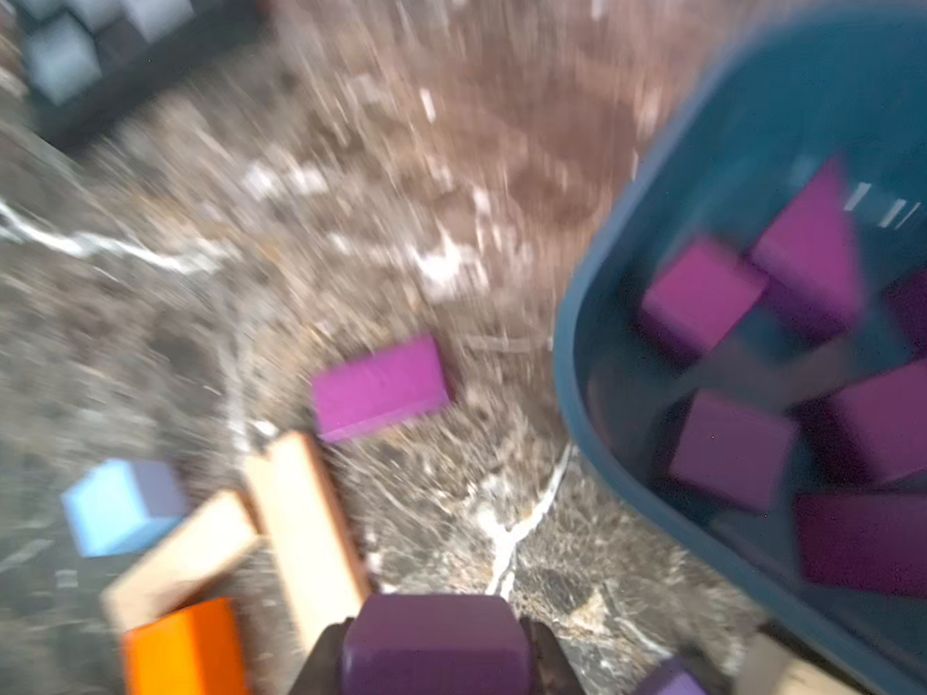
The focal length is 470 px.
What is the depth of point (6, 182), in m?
0.301
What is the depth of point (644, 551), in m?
0.183
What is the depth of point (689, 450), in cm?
15.9
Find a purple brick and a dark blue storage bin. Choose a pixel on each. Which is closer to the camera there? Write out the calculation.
Purple brick: at (434, 685), depth ≈ 7.9 cm
Dark blue storage bin: at (568, 359), depth ≈ 13.8 cm
Compare the depths: 7.9 < 13.8
Answer: purple brick
